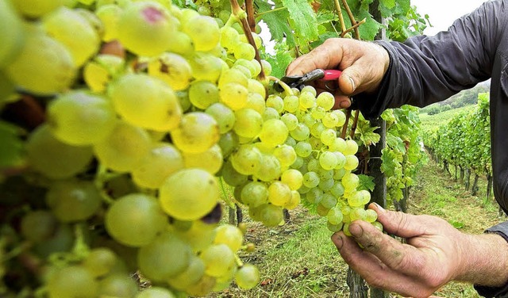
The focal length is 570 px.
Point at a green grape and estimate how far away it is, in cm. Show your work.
Pixel: (146, 102)
Endpoints: (113, 85), (179, 120)
Span in pixels = sqrt((179 - 113)^2 + (120 - 85)^2) = 75 px
True span ≈ 1.6 cm
Depth = focal length * true span / span in pixels = 570 * 1.6 / 75 = 12.2 cm
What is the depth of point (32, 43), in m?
0.12
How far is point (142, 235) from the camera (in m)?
0.12
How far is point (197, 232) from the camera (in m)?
0.14
